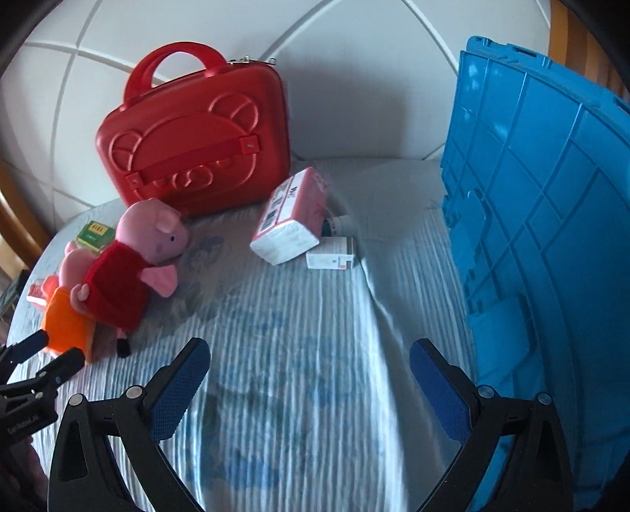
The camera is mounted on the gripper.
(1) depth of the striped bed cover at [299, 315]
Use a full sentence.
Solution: The scene depth at the striped bed cover at [299, 315] is 28.7 cm.
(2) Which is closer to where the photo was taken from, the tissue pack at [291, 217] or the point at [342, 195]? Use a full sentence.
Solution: Between the point at [342, 195] and the tissue pack at [291, 217], the nearer to the camera turns out to be the tissue pack at [291, 217].
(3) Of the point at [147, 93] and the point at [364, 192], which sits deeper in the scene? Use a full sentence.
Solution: As for the point at [147, 93] and the point at [364, 192], the farther away is the point at [364, 192].
